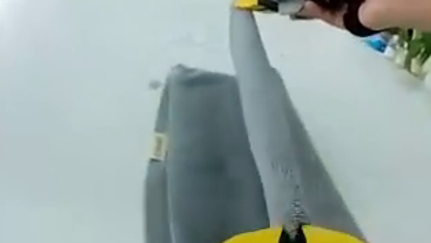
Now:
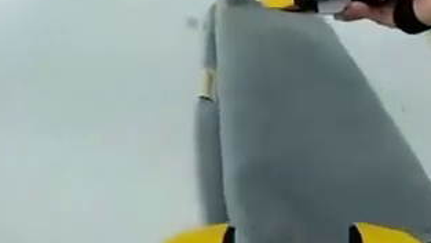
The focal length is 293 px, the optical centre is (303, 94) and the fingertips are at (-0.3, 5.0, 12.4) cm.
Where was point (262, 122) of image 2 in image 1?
[207, 165]
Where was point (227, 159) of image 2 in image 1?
[174, 212]
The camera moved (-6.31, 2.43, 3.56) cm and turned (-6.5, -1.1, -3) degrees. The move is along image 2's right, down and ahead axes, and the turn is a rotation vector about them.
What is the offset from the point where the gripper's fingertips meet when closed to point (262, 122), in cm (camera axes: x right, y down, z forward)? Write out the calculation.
Same point in image 1: (207, 165)
Lens distortion: too large to triangulate
Estimated depth: about 20.7 cm
Right of the camera = (x - centre x) * depth / focal length = (262 - 303) * 20.7 / 293 = -2.9 cm
Down from the camera = (y - centre y) * depth / focal length = (122 - 94) * 20.7 / 293 = 2.0 cm
From the fingertips = (right, down, depth) - fingertips = (-2.9, 2.0, 20.7) - (-0.3, 5.0, 12.4) = (-2.6, -3.0, 8.3) cm
Between the fingers? no
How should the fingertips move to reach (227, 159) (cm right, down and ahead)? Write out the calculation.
Same point in image 1: (174, 212)
Lens distortion: too large to triangulate
Estimated depth: about 17.6 cm
Right of the camera: about -4.7 cm
Down from the camera: about 4.0 cm
From the fingertips = (right, down, depth) - fingertips = (-4.7, 4.0, 17.6) - (-0.3, 5.0, 12.4) = (-4.4, -1.0, 5.2) cm
Between the fingers? no
